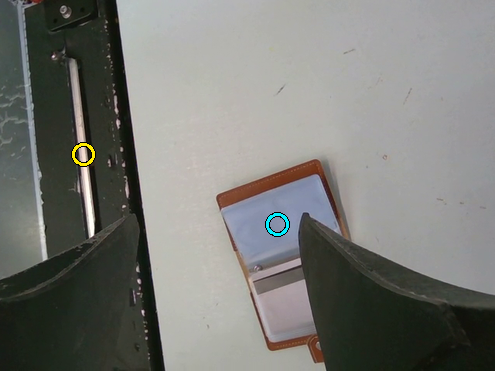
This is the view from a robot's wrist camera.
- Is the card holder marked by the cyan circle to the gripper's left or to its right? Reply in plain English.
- The card holder marked by the cyan circle is positioned to the gripper's right.
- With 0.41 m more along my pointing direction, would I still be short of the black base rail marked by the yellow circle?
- No
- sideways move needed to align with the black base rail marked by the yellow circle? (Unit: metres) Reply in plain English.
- Laterally, the black base rail marked by the yellow circle lies away from the gripper tips by 0.158 m left.
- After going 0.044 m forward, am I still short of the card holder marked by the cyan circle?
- Yes
